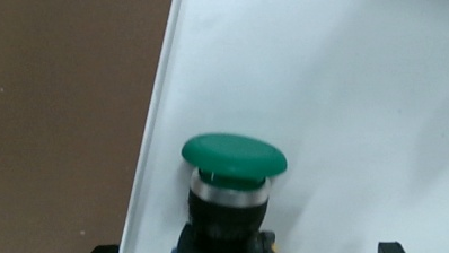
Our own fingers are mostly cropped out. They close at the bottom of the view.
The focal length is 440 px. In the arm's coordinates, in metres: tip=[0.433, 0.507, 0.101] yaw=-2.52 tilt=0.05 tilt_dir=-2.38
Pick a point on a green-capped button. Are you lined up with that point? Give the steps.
Green-capped button: pixel (236, 163)
Where the gripper would land: (248, 251)
Offset right in the image ≈ -0.003 m
Offset up in the image ≈ 0.037 m
Image right, in the arm's axes = (cos(yaw), sin(yaw)) = (cos(-2.52), sin(-2.52)) = (-0.813, -0.582)
Image up, in the arm's axes = (-sin(yaw), cos(yaw)) = (0.582, -0.813)
Move = offset right × image right + offset up × image up = -0.003 × (-0.813, -0.582) + 0.037 × (0.582, -0.813) = (0.024, -0.028) m
New position = tip + move = (0.433, 0.507) + (0.024, -0.028) = (0.457, 0.479) m
Distance to move = √(0.024² + (-0.028)²) = 0.037 m
Lined up (within 0.02 m)? 0.037 ≥ 0.02, so no
